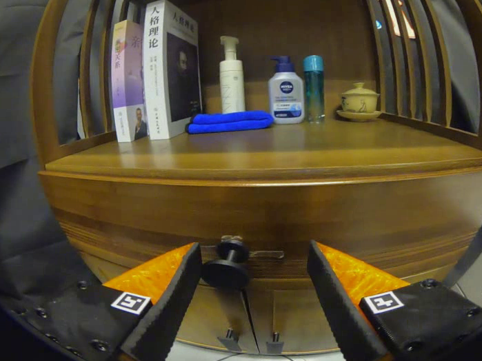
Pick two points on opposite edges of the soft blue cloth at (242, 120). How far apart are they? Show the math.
Physical size ~ 13.3 cm
Edge pixels: (188, 124), (272, 119)
Size in pixels = sqrt((272 - 188)**2 + (124 - 119)**2) = 84 px
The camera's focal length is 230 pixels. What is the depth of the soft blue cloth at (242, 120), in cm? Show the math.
Distance from the camera = focal length * physical size / size in pixels = 230 * 13.3 / 84 = 36.4 cm
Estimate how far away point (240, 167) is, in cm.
17.2
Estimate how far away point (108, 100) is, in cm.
32.7
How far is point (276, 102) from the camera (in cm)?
37.8
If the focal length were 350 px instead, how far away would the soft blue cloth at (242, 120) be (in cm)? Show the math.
Distance from the camera = focal length * physical size / size in pixels = 350 * 13.3 / 84 = 55.4 cm
